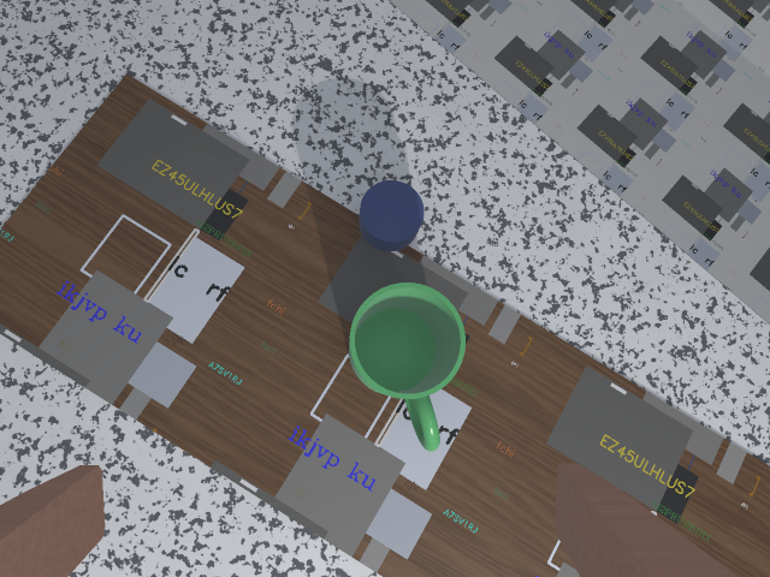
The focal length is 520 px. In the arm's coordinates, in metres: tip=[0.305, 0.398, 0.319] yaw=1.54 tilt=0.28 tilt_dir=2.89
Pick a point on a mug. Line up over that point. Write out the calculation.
Mug: at (408, 350)
Where the gripper would land: (341, 414)
Offset right in the picture ≈ 0.050 m
Offset up in the picture ≈ 0.047 m
Picture right, in the arm's axes = (cos(yaw), sin(yaw)) = (cos(1.54), sin(1.54)) = (0.031, 1.000)
Picture up, in the arm's axes = (-sin(yaw), cos(yaw)) = (-1.000, 0.031)
Move = offset right · picture right + offset up · picture up = 0.050 · (0.031, 1.000) + 0.047 · (-1.000, 0.031) = (-0.045, 0.051) m
New position = tip + move = (0.305, 0.398) + (-0.045, 0.051) = (0.260, 0.449) m
Distance to move = √((-0.045)² + 0.051²) = 0.068 m
Lined up to begin with (within 0.02 m)? 0.068 ≥ 0.02, so no
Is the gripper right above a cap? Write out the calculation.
Cap: at (390, 215)
Where the gripper would land: (341, 414)
Offset right in the picture ≈ 0.035 m
Offset up in the picture ≈ 0.144 m
Picture right, in the arm's axes = (cos(yaw), sin(yaw)) = (cos(1.54), sin(1.54)) = (0.031, 1.000)
Picture up, in the arm's axes = (-sin(yaw), cos(yaw)) = (-1.000, 0.031)
Move = offset right · picture right + offset up · picture up = 0.035 · (0.031, 1.000) + 0.144 · (-1.000, 0.031) = (-0.143, 0.039) m
New position = tip + move = (0.305, 0.398) + (-0.143, 0.039) = (0.162, 0.437) m
Distance to move = √((-0.143)² + 0.039²) = 0.148 m
Lined up (within 0.02 m)? 0.148 ≥ 0.02, so no
